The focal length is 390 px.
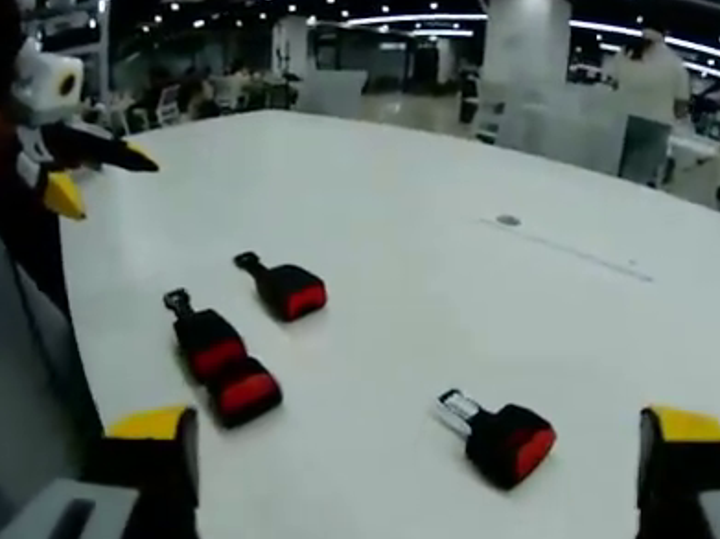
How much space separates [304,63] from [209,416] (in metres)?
6.687

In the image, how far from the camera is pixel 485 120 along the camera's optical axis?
3.012 meters

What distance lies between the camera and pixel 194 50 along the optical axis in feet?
16.995

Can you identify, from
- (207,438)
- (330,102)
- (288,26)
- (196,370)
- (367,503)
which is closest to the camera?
(367,503)

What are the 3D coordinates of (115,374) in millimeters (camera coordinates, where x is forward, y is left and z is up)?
(291, 223, -97)

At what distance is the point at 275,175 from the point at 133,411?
65.0 centimetres

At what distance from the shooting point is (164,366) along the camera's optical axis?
1.010ft

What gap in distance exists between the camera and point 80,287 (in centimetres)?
40.6

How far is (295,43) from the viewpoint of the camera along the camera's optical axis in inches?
223.95

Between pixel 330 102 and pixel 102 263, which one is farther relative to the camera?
pixel 330 102

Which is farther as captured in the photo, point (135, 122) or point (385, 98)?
point (385, 98)

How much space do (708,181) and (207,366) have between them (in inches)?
120.97

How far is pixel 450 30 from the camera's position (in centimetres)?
514.1

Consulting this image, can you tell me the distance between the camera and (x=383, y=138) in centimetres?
122.6

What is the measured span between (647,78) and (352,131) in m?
1.957

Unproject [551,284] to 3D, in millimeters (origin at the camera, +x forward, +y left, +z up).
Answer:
(436, -234, -21)

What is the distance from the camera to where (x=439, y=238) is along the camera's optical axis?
550 mm

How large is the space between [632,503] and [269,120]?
5.702 ft

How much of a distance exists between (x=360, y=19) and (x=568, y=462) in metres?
6.737

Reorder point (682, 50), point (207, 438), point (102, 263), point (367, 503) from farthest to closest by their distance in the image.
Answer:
1. point (682, 50)
2. point (102, 263)
3. point (207, 438)
4. point (367, 503)

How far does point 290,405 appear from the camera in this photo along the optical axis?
11.13 inches

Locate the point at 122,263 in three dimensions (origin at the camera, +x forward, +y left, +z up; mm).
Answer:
(463, 328, 2)

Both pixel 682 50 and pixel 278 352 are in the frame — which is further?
pixel 682 50
